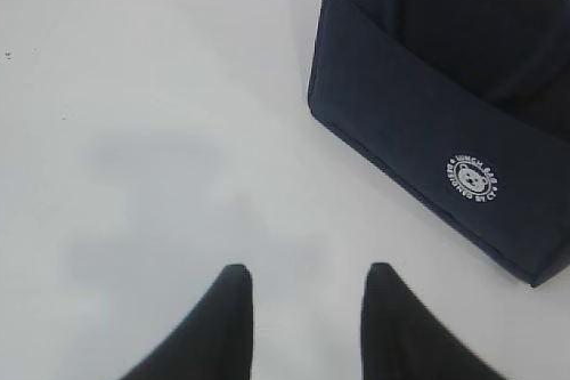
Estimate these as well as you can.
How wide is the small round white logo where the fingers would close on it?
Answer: 1.3 inches.
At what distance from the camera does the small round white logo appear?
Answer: 13.0 inches.
